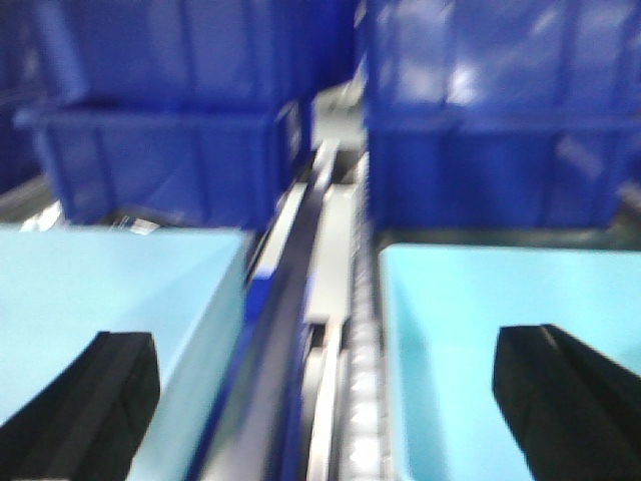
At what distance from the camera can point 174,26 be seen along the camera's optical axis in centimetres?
63.6

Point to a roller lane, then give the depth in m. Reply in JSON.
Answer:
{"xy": [361, 391], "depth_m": 0.419}

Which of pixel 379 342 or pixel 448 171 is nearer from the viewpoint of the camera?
pixel 379 342

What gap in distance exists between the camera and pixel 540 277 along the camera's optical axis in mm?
404

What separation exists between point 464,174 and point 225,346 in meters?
0.381

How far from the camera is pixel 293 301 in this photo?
53.8 cm

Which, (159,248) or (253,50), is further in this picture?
(253,50)

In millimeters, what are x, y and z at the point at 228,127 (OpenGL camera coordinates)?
(-115, 122, -629)

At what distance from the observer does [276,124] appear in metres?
0.665

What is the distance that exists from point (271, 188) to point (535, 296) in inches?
14.85

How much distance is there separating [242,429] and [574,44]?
0.549m

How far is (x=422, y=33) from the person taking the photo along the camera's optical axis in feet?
1.948

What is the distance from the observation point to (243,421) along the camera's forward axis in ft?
1.279

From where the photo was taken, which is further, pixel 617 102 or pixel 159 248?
pixel 617 102

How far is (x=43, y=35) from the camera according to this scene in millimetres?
678

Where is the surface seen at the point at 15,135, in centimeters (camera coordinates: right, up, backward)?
(-52.4, 15.2, -86.0)

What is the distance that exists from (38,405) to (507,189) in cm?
63.1

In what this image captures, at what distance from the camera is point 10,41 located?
86.1 cm
